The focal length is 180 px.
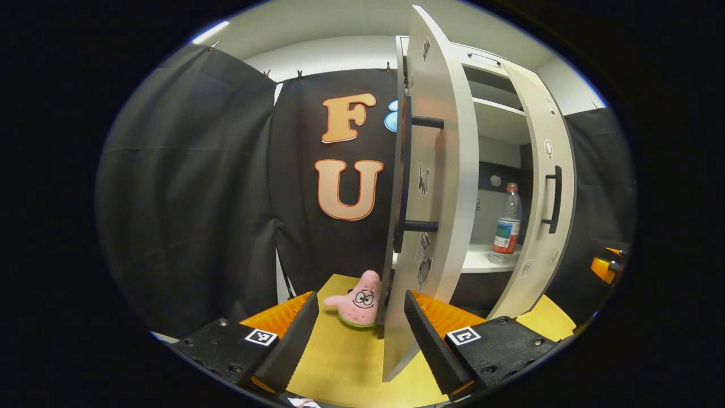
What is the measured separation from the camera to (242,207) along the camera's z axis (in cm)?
67.1

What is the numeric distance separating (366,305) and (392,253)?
0.246m

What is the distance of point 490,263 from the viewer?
0.358 metres

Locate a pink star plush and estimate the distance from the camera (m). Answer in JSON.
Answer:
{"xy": [359, 300], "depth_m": 0.472}

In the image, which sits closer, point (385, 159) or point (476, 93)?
point (476, 93)

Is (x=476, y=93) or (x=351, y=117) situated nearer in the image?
(x=476, y=93)

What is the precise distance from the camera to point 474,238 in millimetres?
599

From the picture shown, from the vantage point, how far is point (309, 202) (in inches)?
34.23

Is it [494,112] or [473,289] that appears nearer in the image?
[494,112]

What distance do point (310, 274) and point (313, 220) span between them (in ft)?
1.205

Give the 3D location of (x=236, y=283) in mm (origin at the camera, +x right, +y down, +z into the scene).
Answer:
(-585, 401, 622)

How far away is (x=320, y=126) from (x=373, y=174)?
15.39 inches

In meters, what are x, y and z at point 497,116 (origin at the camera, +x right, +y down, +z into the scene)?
(0.387, -0.296, 0.344)

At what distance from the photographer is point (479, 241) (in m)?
0.565

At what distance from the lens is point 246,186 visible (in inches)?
26.82

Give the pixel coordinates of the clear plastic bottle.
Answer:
[507, 224]

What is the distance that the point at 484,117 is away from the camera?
37.8 centimetres

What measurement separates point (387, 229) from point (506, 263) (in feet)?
1.764

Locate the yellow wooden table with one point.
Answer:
(346,362)

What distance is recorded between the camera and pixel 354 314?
450 millimetres
